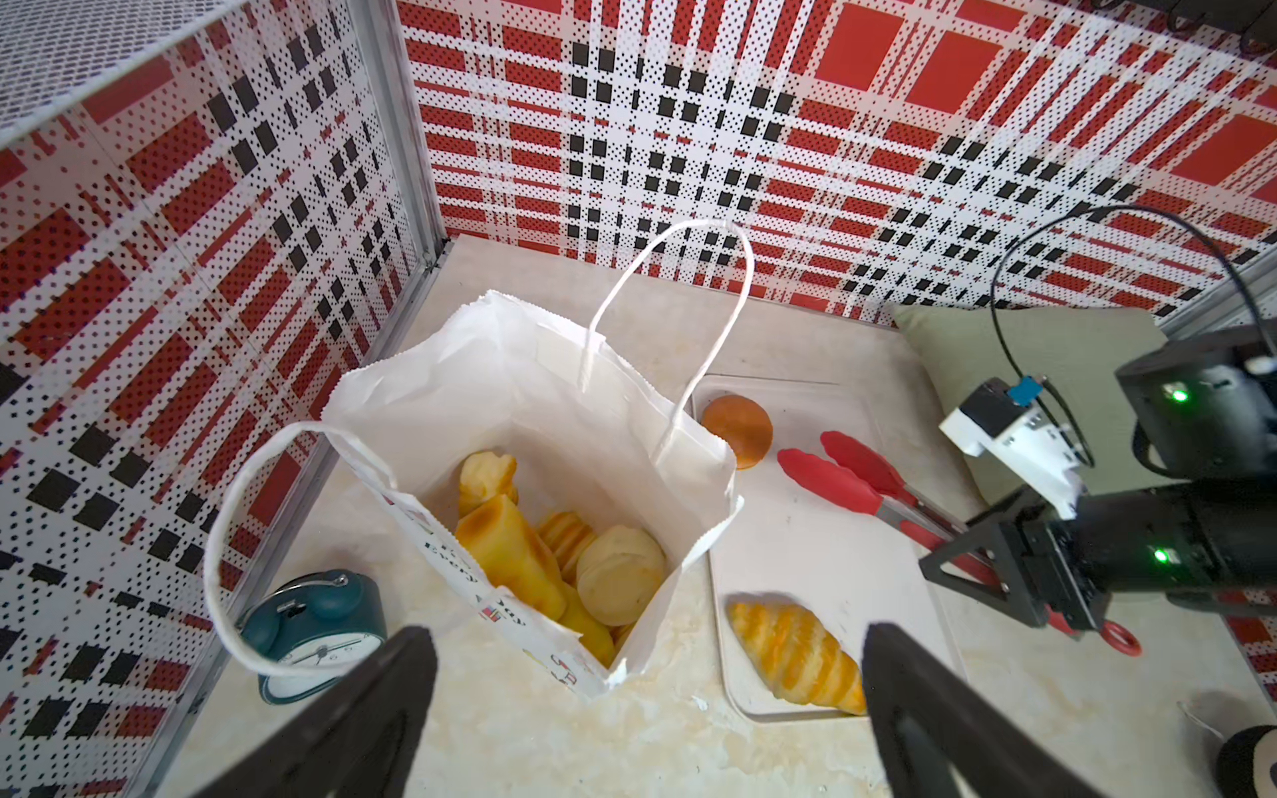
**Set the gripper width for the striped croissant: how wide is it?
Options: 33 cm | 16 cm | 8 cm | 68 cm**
8 cm

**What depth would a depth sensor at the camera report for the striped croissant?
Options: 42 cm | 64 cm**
42 cm

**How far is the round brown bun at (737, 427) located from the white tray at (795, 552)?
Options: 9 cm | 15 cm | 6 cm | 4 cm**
15 cm

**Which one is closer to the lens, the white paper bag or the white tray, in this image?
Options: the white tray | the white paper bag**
the white paper bag

